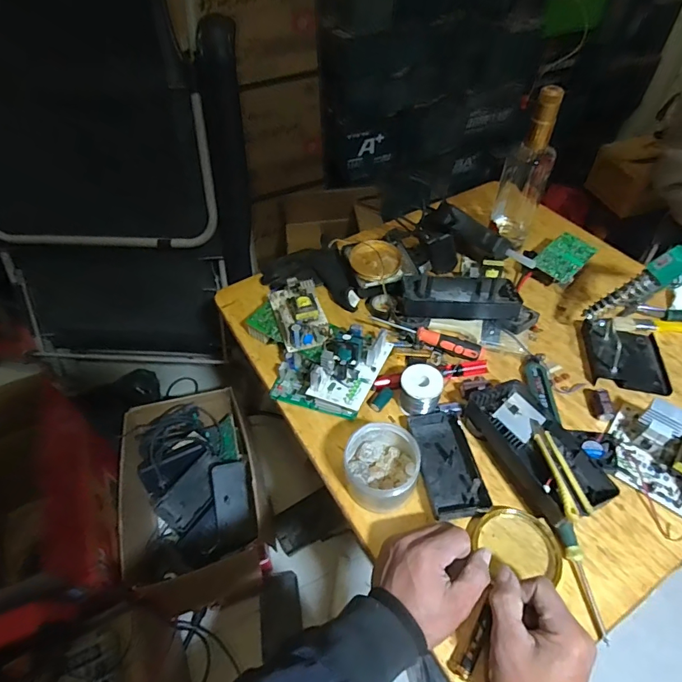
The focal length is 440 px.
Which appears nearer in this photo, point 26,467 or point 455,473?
point 455,473

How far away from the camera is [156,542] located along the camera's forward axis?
2.996 ft

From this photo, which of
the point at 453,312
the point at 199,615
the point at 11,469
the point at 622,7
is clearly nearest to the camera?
the point at 453,312

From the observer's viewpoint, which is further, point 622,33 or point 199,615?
point 622,33

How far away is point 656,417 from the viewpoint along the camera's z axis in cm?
51.8

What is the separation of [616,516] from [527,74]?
134.4 cm

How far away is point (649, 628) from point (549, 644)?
0.848 meters

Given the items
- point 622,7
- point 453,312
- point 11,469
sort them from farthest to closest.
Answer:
1. point 622,7
2. point 11,469
3. point 453,312

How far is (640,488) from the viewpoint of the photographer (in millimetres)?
503

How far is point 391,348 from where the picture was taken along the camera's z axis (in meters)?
0.636

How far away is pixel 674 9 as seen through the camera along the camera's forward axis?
1358 millimetres

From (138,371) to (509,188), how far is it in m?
0.981

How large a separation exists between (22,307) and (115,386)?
0.265 m

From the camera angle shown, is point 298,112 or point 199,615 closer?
point 199,615

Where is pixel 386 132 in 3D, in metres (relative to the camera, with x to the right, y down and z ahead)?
(0.131, -0.595, 1.271)

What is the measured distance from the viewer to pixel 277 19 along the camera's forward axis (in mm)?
1037

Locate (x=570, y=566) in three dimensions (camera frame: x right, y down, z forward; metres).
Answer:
(0.236, 0.231, 0.453)

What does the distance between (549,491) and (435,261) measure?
39.9 cm

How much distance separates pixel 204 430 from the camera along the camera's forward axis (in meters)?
1.054

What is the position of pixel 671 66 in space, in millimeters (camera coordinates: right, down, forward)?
(1088, -902, 1468)

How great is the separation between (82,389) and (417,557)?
1065 millimetres

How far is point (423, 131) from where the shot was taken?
52.64 inches

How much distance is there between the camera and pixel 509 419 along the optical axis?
0.524 m
